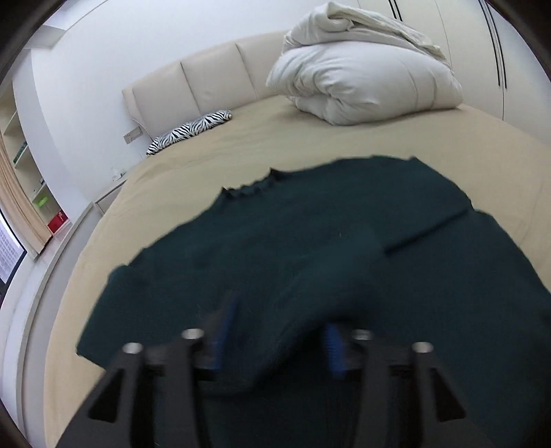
how far away is the spot at column 335, row 231 from the camera in this shot
Give it in centimeters. Round it. Return JSON.

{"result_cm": 22}

what is distance of the spot at column 149, row 98 to the camera
Give it in centimeters. Round it. Return JSON.

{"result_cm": 114}

Tell me the distance between the camera and the spot at column 343, row 263. Give it in centimeters. Round it. Return JSON.

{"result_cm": 14}

The spot at column 313, row 89 is how far from the camera? Give it in centimeters. Round it. Return JSON.

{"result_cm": 55}

Work out which of the spot at column 196, row 341 and the spot at column 154, row 84 is closer to the camera. Return JSON.

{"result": "spot at column 196, row 341"}

How far does the camera sit from the spot at column 200, row 354? Give it in centimeters. Round it. Return JSON.

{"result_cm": 7}

